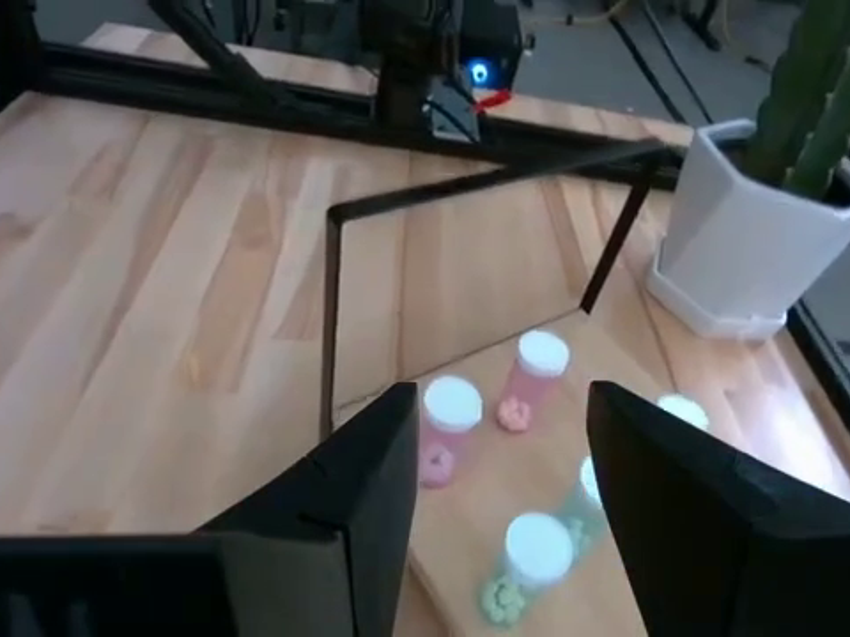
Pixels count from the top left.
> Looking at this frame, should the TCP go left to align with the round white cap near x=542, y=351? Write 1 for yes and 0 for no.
0
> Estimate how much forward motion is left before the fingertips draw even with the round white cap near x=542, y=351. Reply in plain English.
Roughly 16.9 cm.
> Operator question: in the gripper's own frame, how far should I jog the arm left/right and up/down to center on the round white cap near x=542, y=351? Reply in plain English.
Move 3.0 cm right and 6.3 cm down.
